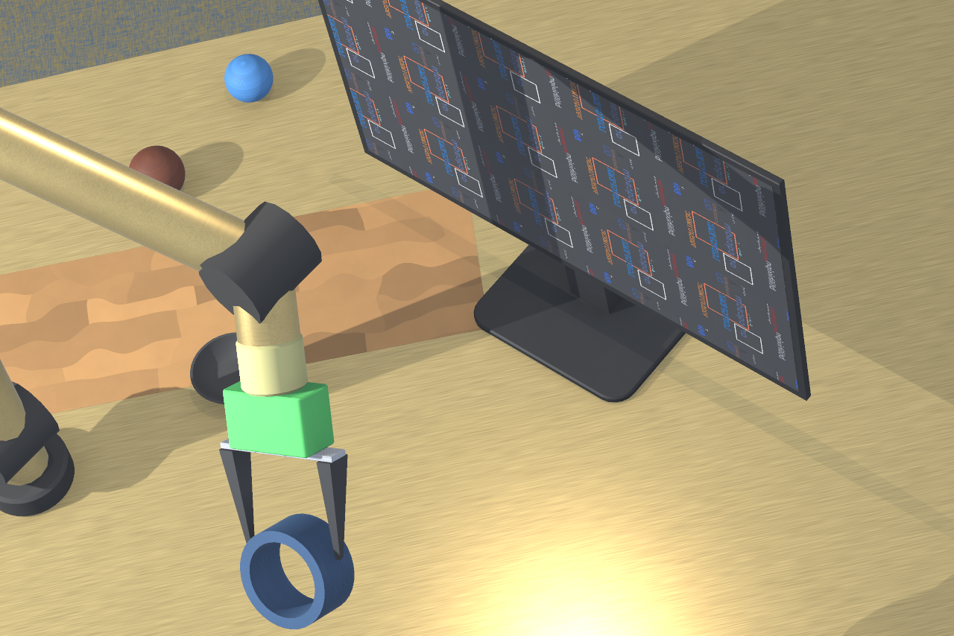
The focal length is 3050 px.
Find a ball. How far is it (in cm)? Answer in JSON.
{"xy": [248, 77], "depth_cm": 360.7}
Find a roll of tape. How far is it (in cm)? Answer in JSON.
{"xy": [275, 584], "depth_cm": 289.7}
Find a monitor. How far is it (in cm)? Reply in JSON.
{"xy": [579, 198], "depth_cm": 319.1}
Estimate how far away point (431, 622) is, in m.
3.211
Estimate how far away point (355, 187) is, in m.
3.555
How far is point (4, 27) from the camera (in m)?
5.035
